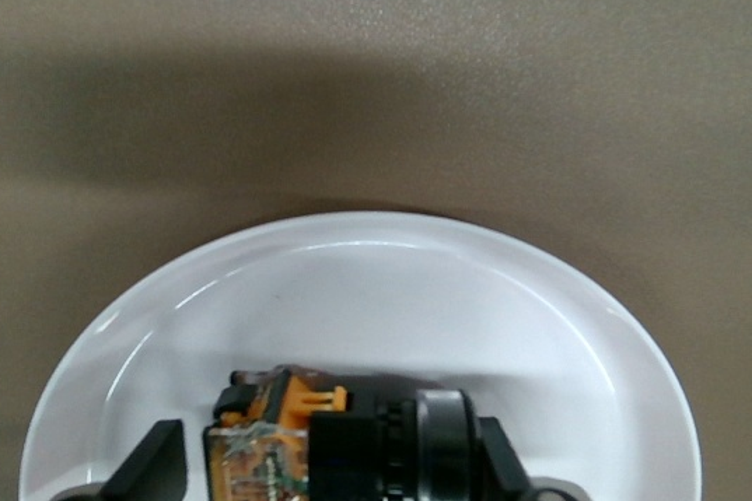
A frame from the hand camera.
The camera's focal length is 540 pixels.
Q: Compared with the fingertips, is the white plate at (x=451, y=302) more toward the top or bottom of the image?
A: Top.
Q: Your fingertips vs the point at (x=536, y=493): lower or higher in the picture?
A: Higher.
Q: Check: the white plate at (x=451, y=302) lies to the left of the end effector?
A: No.
